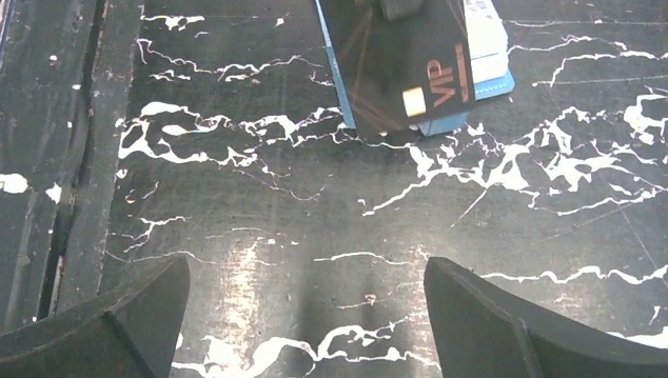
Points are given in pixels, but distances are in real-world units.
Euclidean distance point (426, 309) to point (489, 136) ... 0.109 m
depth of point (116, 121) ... 0.294 m
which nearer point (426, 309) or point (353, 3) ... Point (353, 3)
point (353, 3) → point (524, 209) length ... 0.158 m
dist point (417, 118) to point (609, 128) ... 0.144 m
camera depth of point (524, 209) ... 0.267 m
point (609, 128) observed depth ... 0.277 m
